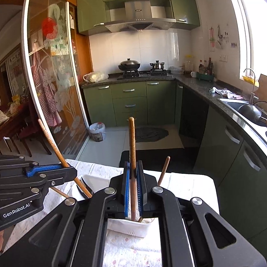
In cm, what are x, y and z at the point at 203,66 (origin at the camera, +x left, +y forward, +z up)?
(-92.7, 132.0, 89.0)

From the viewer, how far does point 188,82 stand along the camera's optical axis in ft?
3.955

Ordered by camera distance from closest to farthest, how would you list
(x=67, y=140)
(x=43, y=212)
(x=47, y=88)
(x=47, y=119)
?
(x=43, y=212) < (x=47, y=88) < (x=47, y=119) < (x=67, y=140)

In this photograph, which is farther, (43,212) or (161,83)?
(161,83)

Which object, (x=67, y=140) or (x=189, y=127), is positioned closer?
(x=189, y=127)

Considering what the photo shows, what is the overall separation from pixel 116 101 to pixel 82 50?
1.021m

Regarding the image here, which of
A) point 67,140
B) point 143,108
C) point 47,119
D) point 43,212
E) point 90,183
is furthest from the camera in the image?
point 143,108

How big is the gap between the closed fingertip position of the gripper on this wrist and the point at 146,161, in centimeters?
129.0

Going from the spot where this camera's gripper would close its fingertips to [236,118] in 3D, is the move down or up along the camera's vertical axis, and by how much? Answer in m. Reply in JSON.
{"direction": "up", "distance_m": 0.120}

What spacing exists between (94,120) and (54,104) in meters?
0.827

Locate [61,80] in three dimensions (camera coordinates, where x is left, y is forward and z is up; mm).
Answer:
(787, 1137, 589)

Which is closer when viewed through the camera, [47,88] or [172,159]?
[47,88]

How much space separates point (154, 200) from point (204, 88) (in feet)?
3.894

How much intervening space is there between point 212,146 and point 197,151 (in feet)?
0.971

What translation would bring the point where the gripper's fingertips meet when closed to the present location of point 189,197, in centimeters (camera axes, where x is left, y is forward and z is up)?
(-16.0, 17.0, -14.0)

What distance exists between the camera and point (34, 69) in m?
0.705

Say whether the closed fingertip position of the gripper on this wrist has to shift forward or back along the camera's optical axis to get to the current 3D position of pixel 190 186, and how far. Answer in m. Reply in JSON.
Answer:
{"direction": "forward", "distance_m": 0.200}

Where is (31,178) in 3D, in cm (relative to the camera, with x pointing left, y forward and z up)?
(9.3, 8.2, -4.0)

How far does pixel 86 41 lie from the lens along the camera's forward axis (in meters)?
1.583

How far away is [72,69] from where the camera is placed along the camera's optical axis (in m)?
1.322

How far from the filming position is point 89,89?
1.587 meters

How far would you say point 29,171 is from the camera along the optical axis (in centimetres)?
9.9

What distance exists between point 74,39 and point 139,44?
1010mm

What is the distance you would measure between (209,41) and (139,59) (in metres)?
1.158

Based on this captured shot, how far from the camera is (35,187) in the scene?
7.5 centimetres

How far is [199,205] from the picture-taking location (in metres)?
0.060

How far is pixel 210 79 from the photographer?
4.251 ft
